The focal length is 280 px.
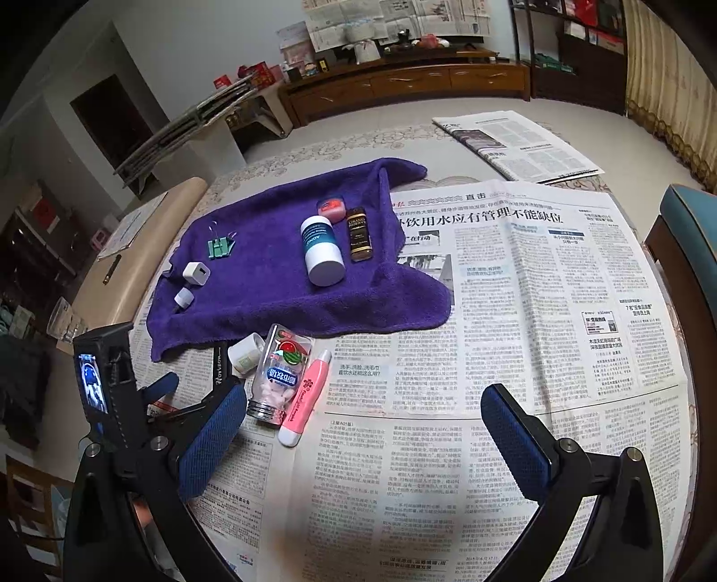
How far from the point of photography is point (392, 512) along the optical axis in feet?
0.51

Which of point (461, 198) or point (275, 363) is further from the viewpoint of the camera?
point (461, 198)

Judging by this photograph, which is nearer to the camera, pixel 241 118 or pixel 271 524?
pixel 271 524

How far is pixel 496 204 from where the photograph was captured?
26.9 centimetres

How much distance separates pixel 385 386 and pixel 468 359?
0.07m

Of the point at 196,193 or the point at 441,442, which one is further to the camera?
the point at 196,193

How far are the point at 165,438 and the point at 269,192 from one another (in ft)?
1.19

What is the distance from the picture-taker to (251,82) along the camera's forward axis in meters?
1.24

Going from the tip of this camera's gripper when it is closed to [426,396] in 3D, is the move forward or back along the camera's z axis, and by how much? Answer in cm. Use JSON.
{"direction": "forward", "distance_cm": 6.5}

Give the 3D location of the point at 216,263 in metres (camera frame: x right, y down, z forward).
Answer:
(-0.208, -0.060, 0.348)

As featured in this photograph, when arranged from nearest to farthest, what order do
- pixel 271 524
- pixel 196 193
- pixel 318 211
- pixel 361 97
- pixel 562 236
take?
pixel 271 524 < pixel 562 236 < pixel 318 211 < pixel 196 193 < pixel 361 97

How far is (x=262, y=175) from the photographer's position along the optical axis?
479mm

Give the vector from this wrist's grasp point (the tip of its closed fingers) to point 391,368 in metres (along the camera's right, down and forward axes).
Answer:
(0.021, 0.013, 0.085)

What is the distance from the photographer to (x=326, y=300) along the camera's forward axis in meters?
0.22

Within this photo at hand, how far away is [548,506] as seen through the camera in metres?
0.04

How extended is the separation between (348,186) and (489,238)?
18.7 cm

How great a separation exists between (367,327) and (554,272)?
0.603ft

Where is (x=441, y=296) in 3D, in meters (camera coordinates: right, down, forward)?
(0.064, -0.008, 0.223)

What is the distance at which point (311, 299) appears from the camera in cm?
22.3

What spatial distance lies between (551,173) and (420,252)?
0.24 m

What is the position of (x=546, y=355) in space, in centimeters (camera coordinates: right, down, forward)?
(14.3, 3.9, 18.0)

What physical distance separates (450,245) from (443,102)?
1825mm

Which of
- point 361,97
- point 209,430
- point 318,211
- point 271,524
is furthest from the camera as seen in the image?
point 361,97

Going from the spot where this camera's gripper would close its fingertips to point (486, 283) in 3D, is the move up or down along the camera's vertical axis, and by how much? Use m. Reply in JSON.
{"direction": "up", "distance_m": 0.057}

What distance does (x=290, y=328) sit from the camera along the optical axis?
9.53 inches

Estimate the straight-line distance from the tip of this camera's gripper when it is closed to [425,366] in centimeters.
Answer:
9.1

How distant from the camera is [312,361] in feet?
0.77
